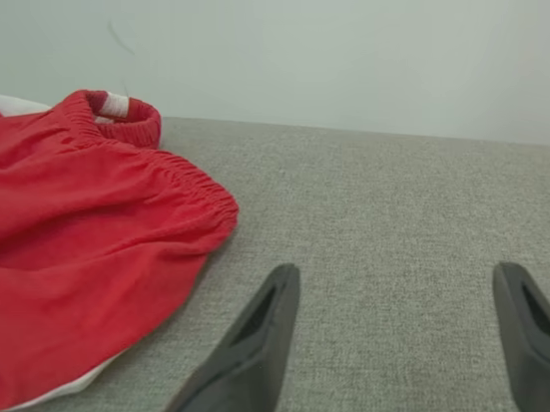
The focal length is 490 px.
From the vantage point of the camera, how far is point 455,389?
0.482 feet

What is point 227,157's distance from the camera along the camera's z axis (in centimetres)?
31.2

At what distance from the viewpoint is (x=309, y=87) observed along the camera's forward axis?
511 millimetres

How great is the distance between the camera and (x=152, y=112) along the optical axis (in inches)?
12.47

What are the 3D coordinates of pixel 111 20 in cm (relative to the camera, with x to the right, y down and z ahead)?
(-15.4, -17.9, 51.9)

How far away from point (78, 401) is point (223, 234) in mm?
78

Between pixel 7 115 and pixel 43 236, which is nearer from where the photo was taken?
pixel 43 236

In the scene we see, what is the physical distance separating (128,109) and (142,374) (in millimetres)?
190

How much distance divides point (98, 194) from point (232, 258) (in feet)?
0.183

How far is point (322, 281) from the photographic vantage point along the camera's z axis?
197 millimetres

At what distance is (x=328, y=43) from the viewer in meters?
0.487

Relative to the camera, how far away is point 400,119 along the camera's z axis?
1.670 feet

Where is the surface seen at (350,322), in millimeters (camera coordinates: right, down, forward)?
(27, 43, 176)

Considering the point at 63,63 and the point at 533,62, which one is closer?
the point at 533,62

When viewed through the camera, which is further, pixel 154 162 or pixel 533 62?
pixel 533 62

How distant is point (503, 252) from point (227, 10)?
384 millimetres

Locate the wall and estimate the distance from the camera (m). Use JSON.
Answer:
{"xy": [390, 5], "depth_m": 0.459}

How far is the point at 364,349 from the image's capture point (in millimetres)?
165
